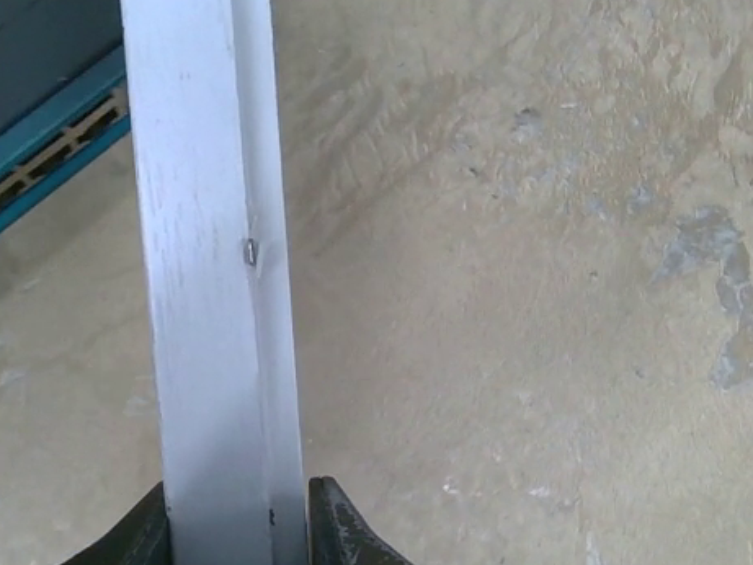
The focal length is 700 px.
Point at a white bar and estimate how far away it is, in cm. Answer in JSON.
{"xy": [200, 40], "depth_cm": 11.0}
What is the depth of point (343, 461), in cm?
19.3
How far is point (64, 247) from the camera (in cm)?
18.1
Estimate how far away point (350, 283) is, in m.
0.192
